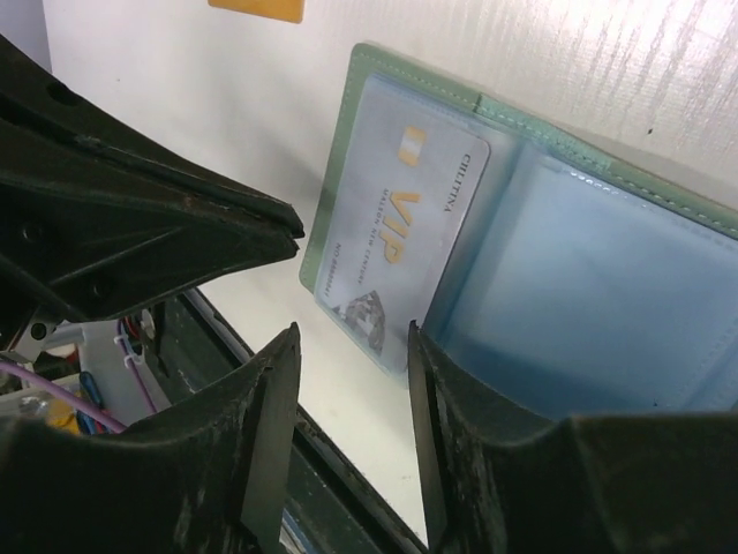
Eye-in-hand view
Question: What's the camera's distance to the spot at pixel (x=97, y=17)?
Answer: approximately 14.3in

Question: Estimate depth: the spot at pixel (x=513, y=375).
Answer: approximately 5.2in

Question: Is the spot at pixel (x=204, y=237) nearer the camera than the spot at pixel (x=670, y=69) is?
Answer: no

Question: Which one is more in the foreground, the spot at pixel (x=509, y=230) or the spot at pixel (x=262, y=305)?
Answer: the spot at pixel (x=509, y=230)

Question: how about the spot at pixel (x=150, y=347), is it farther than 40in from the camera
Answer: no

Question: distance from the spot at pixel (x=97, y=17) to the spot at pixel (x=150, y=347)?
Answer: approximately 11.2in

